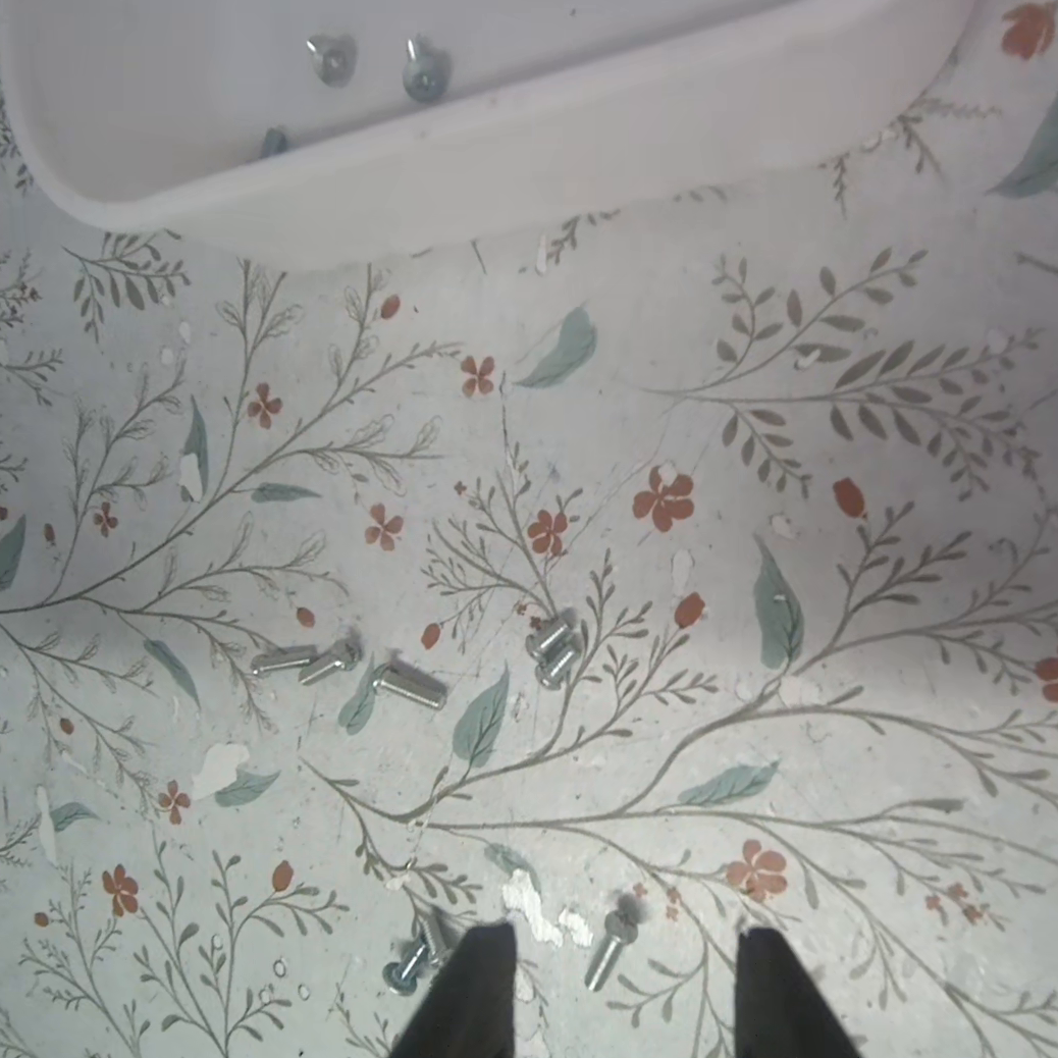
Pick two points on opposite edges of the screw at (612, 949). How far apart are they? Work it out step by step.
Actual span ≈ 2.5 cm
Endpoints: (598, 991), (625, 912)
Apparent span = √((625 - 598)² + (991 - 912)²) = 83 px
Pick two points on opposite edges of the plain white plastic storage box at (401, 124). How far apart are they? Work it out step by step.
Actual span ≈ 21.6 cm
Endpoints: (12, 124), (882, 124)
Apparent span = 882 - 12 = 870 px
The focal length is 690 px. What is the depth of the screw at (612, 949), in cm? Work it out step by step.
Depth = focal length × actual span / apparent span = 690 × 2.5 / 83 = 20.8 cm
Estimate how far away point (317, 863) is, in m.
0.238
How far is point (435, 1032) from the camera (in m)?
0.073
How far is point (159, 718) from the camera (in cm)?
26.2
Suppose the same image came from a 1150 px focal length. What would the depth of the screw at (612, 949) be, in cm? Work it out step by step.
Depth = focal length × actual span / apparent span = 1150 × 2.5 / 83 = 34.6 cm
